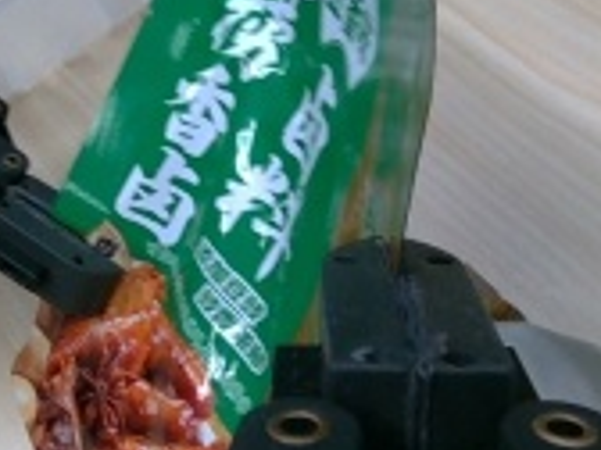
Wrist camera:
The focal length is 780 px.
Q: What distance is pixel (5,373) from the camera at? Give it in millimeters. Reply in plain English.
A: Pixel (5,373) lies at roughly 291mm from the camera.
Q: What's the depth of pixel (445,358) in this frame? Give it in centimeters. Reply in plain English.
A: Pixel (445,358) appears at a camera distance of 7.7cm.
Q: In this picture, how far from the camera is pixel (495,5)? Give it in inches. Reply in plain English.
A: The camera is separated from pixel (495,5) by 13.4in.
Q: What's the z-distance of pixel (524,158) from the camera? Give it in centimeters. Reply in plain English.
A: The estimated depth of pixel (524,158) from the camera is 29.2cm.
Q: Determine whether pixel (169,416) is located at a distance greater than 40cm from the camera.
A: Nope.
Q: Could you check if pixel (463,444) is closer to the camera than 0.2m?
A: Yep.
